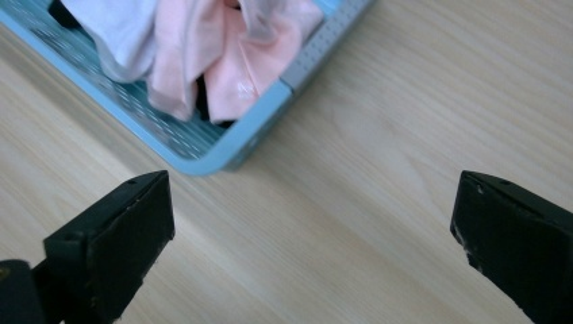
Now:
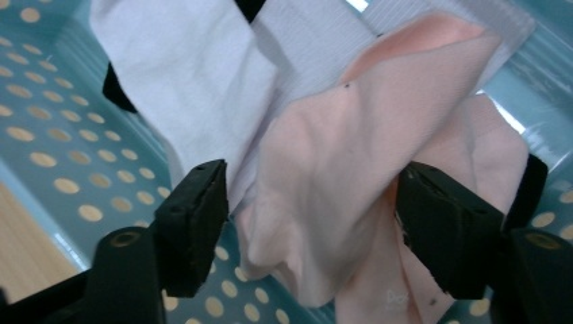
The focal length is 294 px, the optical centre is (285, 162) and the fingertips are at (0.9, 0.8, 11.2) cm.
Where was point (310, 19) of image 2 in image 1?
out of view
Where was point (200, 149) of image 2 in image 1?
[119, 33]
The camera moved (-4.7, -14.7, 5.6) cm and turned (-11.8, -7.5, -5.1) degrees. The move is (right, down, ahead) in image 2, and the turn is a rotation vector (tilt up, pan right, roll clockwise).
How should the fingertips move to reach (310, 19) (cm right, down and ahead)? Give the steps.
In image 1: out of view, so can't triangulate
Depth by eye ≈ 14.4 cm
Right of the camera = (x − centre x) × depth ÷ focal length = (310 − 285) × 14.4 ÷ 294 = 1.2 cm
Down from the camera = (y − centre y) × depth ÷ focal length = (19 − 162) × 14.4 ÷ 294 = -7.0 cm
From the fingertips = (right, down, depth) − fingertips = (1.2, -7.0, 14.4) − (0.9, 0.8, 11.2) = (0.3, -7.8, 3.2) cm
Would the fingertips close on that exact spot? no
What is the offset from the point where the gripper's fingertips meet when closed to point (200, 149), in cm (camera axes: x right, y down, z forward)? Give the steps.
In image 1: (119, 33)
Lens distortion: small
Without the rotation = (119, 33) rotated by (11.8, 7.5, 5.1) degrees = (165, -50)
Parallax in y = -50 − 149 = -199 px
Pixels from centre = -50 − 162 = -212 px
Depth = (focal length × move down − pixels from centre × move ahead) ÷ parallax = (294 × (-14.7) − (-212) × 5.6) ÷ (-199) = (-4321.8 − (-1187.2)) ÷ (-199) = -3134.6 ÷ (-199) = 15.8 cm
Right of the camera = (x − centre x) × depth ÷ focal length = (200 − 285) × 15.8 ÷ 294 = -4.6 cm
Down from the camera = (y − centre y) × depth ÷ focal length = (149 − 162) × 15.8 ÷ 294 = -0.7 cm
From the fingertips = (right, down, depth) − fingertips = (-4.6, -0.7, 15.8) − (0.9, 0.8, 11.2) = (-5.5, -1.5, 4.6) cm
Would the fingertips close on that exact spot? no
